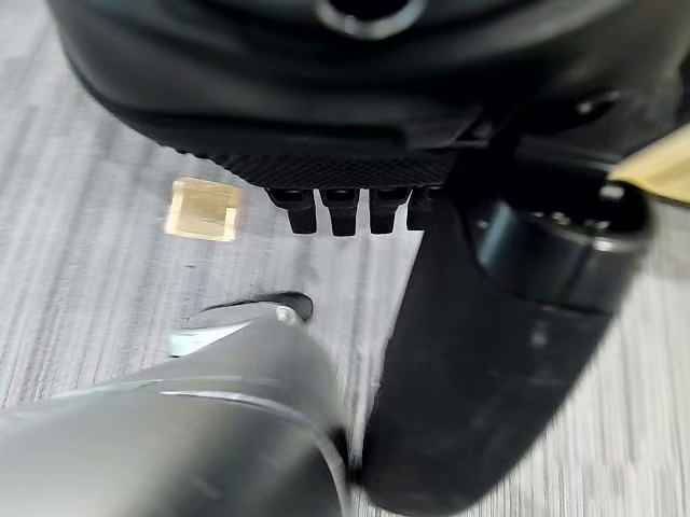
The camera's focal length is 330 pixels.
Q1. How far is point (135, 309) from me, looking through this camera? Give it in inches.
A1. 22.0 in

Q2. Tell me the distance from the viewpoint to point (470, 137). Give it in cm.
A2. 5.5 cm

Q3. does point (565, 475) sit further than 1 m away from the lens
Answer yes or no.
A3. No

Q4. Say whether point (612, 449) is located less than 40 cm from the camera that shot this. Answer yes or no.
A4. No

